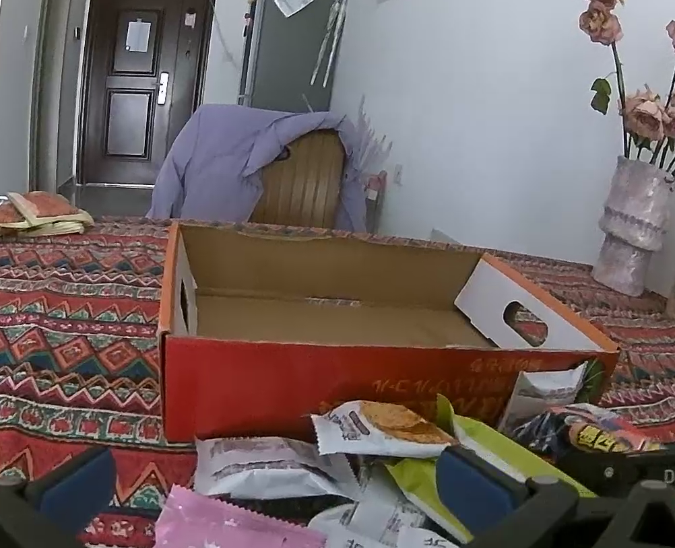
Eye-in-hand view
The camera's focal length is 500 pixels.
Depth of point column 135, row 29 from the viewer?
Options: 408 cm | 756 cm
408 cm
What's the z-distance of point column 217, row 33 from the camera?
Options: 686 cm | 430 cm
430 cm
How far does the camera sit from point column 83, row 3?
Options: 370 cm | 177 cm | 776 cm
370 cm
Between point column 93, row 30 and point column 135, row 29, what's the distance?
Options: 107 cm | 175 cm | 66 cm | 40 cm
40 cm
